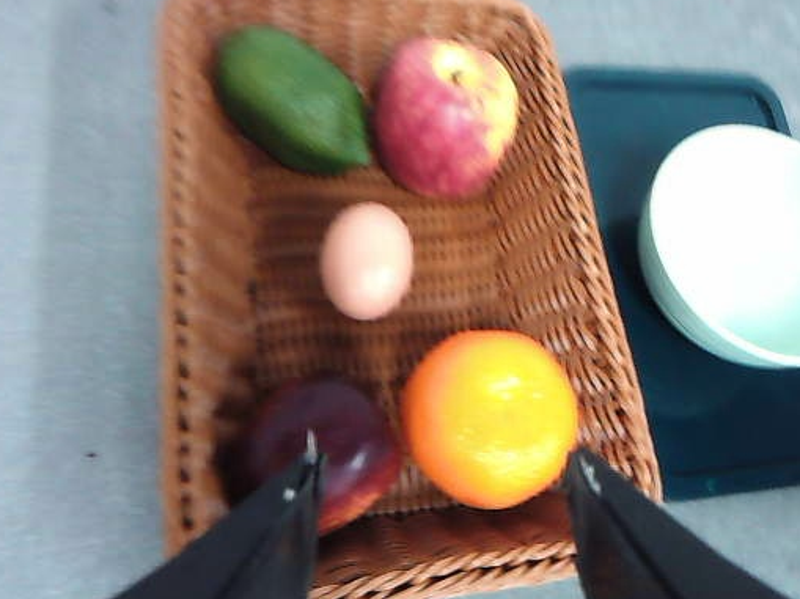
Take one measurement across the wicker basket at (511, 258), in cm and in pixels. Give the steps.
Physical size: about 19.8 cm
Opposite edges: (164, 265), (594, 215)
Apparent size = sqrt((594 - 164)^2 + (265 - 215)^2) = 433 px
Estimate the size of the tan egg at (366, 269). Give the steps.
Physical size: about 5.7 cm
Opposite edges: (366, 203), (366, 319)
Apparent size = 319 - 203 = 116 px
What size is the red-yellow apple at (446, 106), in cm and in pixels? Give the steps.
Physical size: about 7.5 cm
Opposite edges: (434, 196), (456, 43)
Apparent size = sqrt((456 - 434)^2 + (196 - 43)^2) = 155 px
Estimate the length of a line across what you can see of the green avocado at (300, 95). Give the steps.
Physical size: about 5.3 cm
Opposite edges: (261, 145), (328, 60)
Apparent size = sqrt((328 - 261)^2 + (145 - 60)^2) = 108 px
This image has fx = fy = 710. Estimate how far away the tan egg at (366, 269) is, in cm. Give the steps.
Depth = focal length * physical size / apparent size = 710 * 5.7 / 116 = 34.9 cm
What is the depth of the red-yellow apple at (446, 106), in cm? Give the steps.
Depth = focal length * physical size / apparent size = 710 * 7.5 / 155 = 34.4 cm
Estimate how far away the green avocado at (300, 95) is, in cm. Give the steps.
Depth = focal length * physical size / apparent size = 710 * 5.3 / 108 = 34.8 cm
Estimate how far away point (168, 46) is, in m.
0.327
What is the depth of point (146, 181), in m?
0.368
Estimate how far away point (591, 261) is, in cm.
34.2
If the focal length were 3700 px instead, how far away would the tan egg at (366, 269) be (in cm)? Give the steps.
Depth = focal length * physical size / apparent size = 3700 * 5.7 / 116 = 181.8 cm
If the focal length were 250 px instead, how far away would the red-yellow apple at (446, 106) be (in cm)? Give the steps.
Depth = focal length * physical size / apparent size = 250 * 7.5 / 155 = 12.1 cm
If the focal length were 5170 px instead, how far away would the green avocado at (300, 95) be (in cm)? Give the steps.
Depth = focal length * physical size / apparent size = 5170 * 5.3 / 108 = 253.7 cm
